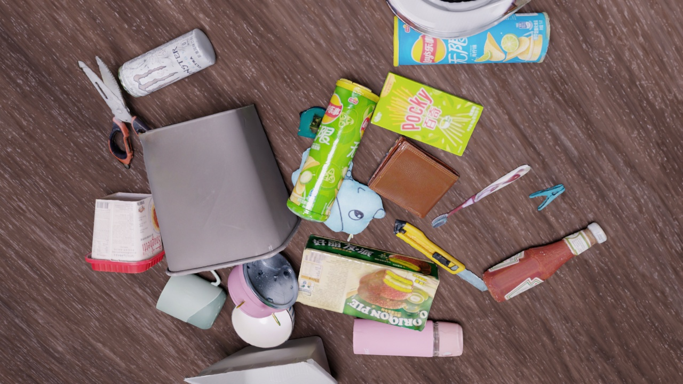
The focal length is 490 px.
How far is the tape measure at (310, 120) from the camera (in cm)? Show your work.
Edges: (314, 106), (306, 137)
Actual size ≈ 5.3 cm
Apparent size = √((314 - 306)² + (137 - 106)²) = 32 px
Depth = focal length · actual size / apparent size = 490 · 5.3 / 32 = 81.2 cm
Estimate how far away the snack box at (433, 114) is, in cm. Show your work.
Edges: (379, 97), (473, 131)
Actual size ≈ 15.8 cm
Apparent size = √((473 - 379)² + (131 - 97)²) = 100 px
Depth = focal length · actual size / apparent size = 490 · 15.8 / 100 = 77.4 cm
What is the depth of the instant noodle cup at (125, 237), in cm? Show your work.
Edges: (125, 192), (125, 272)
Actual size ≈ 14.3 cm
Apparent size = 272 - 192 = 80 px
Depth = focal length · actual size / apparent size = 490 · 14.3 / 80 = 87.6 cm
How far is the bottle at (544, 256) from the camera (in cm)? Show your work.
Edges: (488, 289), (602, 229)
Actual size ≈ 21.7 cm
Apparent size = √((602 - 488)² + (289 - 229)²) = 129 px
Depth = focal length · actual size / apparent size = 490 · 21.7 / 129 = 82.4 cm
